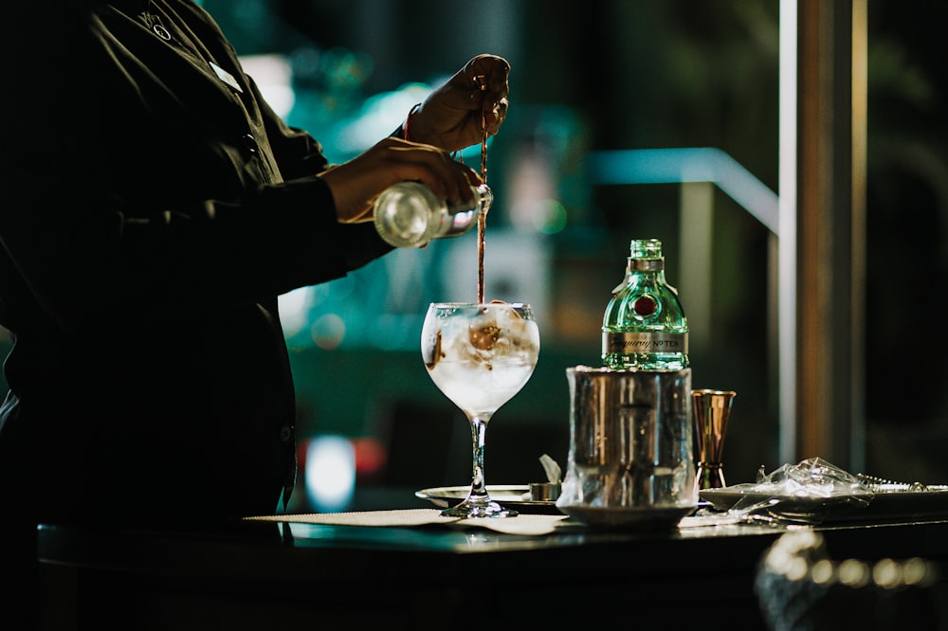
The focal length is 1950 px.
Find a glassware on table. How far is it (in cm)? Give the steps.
Pixel: (480, 374)
Opposite edges: (478, 516), (480, 304)
Size in pixels = √((480 - 478)² + (516 - 304)²) = 212 px
Physical size ≈ 21.4 cm
Depth = focal length · physical size / size in pixels = 1950 · 21.4 / 212 = 196.8 cm
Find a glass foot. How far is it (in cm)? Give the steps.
Pixel: (478, 510)
Opposite edges: (442, 511), (519, 513)
Size in pixels = √((519 - 442)² + (513 - 511)²) = 77 px
Physical size ≈ 7.8 cm
Depth = focal length · physical size / size in pixels = 1950 · 7.8 / 77 = 197.5 cm
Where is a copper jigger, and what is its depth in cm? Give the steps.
Pixel: (710, 435)
Opposite edges: (708, 488), (713, 390)
Size in pixels = √((713 - 708)² + (488 - 390)²) = 98 px
Physical size ≈ 10.9 cm
Depth = focal length · physical size / size in pixels = 1950 · 10.9 / 98 = 216.9 cm
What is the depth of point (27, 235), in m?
1.866
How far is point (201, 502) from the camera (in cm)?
202.6
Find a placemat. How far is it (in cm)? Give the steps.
Pixel: (423, 520)
Opposite edges: (246, 517), (559, 523)
Size in pixels = √((559 - 246)² + (523 - 517)²) = 313 px
Physical size ≈ 31.1 cm
Depth = focal length · physical size / size in pixels = 1950 · 31.1 / 313 = 193.8 cm
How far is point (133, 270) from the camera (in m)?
1.852
